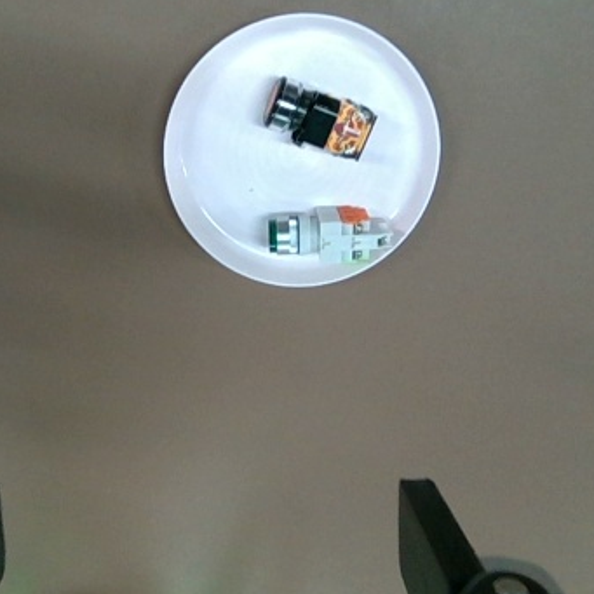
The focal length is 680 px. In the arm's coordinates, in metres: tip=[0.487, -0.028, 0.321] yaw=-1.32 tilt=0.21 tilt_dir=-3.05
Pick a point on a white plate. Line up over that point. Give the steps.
White plate: pixel (234, 171)
Where the gripper would land: (238, 186)
Gap right in the picture ≈ -0.004 m
Gap up in the picture ≈ 0.010 m
Picture right, in the arm's axes = (cos(yaw), sin(yaw)) = (cos(-1.32), sin(-1.32)) = (0.248, -0.969)
Picture up, in the arm's axes = (-sin(yaw), cos(yaw)) = (0.969, 0.248)
Move = gap right × picture right + gap up × picture up = -0.004 × (0.248, -0.969) + 0.010 × (0.969, 0.248) = (0.009, 0.006) m
Goal = tip + move = (0.487, -0.028) + (0.009, 0.006) = (0.496, -0.022) m
Length of the move = √(0.009² + 0.006²) = 0.011 m
Lined up before moving (within 0.02 m)? 0.011 < 0.02, so yes
